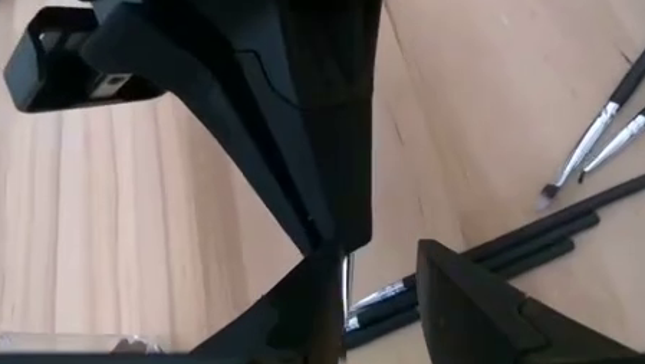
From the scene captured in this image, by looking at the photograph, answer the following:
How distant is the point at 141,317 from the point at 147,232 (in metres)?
0.049

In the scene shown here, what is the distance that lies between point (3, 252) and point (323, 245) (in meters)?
0.335

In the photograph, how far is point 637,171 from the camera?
0.572ft

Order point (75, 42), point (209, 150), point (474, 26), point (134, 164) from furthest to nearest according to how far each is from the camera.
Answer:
point (134, 164)
point (209, 150)
point (474, 26)
point (75, 42)

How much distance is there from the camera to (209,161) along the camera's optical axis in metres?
0.276

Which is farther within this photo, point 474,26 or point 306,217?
point 474,26

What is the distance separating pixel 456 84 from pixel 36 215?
0.300m

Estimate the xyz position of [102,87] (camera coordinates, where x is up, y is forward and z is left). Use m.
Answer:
(0.033, 0.166, 0.077)

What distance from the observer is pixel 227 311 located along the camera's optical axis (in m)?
0.240

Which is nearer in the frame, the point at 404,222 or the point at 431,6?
the point at 404,222

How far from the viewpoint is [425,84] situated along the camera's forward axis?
22.7 centimetres

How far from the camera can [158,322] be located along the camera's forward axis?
258 mm

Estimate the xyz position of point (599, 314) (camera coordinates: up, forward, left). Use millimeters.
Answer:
(-49, 167, -102)

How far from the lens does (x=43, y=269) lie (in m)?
0.315

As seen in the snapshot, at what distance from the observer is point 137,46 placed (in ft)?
0.375

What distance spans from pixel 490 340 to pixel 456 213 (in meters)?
0.142

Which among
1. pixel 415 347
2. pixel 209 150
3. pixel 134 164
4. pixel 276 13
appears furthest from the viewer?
pixel 134 164

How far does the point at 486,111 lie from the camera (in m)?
0.209

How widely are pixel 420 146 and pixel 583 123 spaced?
0.070 meters

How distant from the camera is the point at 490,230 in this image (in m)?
0.193

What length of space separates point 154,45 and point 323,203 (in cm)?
5.5

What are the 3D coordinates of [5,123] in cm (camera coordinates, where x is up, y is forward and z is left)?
(4.9, 39.3, 26.4)

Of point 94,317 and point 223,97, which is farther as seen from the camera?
point 94,317
